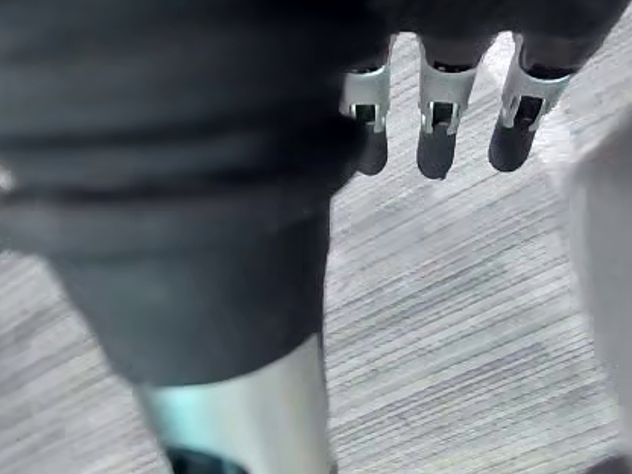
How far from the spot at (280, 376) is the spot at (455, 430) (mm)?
560 mm

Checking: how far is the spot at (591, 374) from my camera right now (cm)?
49.7 cm

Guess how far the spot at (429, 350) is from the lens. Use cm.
56.7 cm

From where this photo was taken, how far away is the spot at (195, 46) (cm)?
4.8 cm

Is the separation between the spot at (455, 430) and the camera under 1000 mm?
yes

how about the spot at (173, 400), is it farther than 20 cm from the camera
no

